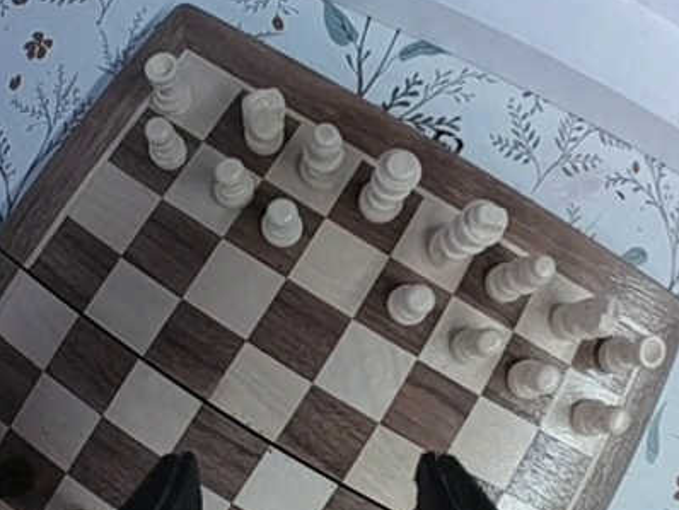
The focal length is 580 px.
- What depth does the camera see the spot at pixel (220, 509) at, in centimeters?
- 21.0 centimeters
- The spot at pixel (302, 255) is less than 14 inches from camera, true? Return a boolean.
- true
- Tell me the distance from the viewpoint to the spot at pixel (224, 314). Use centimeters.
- 22.5 centimeters
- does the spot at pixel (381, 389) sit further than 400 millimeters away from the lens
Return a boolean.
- false
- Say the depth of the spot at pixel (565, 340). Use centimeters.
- 23.6 centimeters
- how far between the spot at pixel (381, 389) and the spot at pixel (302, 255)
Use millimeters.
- 62 millimeters
